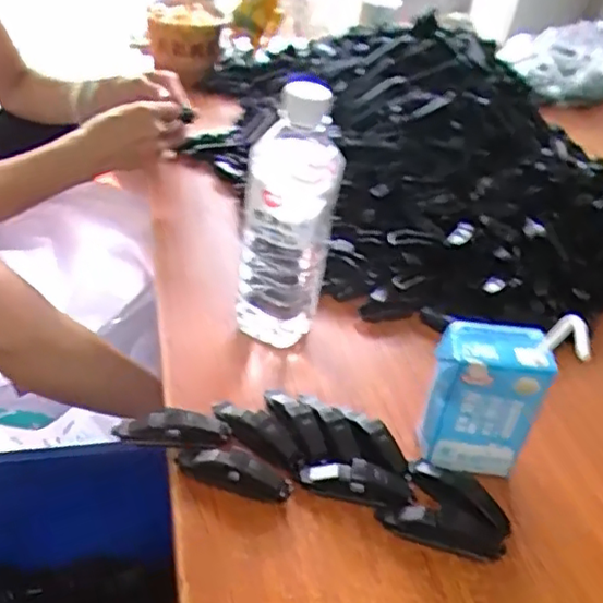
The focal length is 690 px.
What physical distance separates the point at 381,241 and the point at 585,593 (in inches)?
14.54

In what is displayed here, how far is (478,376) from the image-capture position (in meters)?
0.45

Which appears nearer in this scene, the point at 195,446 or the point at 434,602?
the point at 434,602

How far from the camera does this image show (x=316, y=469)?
47.3 cm

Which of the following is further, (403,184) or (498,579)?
(403,184)

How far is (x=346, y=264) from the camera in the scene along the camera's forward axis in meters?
0.67

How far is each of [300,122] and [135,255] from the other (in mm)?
579

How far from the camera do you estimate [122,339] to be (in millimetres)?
952

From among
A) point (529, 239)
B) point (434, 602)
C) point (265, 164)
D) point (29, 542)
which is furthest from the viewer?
point (29, 542)

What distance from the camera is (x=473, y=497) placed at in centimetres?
48.0

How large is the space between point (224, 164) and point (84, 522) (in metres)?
0.48

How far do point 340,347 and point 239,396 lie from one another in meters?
0.11

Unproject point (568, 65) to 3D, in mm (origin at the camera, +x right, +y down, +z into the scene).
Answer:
(476, -420, 1244)

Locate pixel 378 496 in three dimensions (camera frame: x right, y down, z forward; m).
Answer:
(0.052, 0.131, 0.464)

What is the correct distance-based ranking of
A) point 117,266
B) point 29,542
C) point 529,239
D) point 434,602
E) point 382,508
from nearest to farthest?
point 434,602 < point 382,508 < point 529,239 < point 29,542 < point 117,266

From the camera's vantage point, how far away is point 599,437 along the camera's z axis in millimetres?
549

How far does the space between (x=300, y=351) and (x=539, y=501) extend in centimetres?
22.2

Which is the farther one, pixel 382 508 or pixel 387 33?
pixel 387 33

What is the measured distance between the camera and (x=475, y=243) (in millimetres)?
686

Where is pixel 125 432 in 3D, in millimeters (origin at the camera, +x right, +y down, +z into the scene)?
(-123, 92, 483)

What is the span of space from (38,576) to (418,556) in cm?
68.3

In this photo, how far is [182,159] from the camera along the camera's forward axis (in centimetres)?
86.5

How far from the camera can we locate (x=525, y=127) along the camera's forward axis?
0.88 m
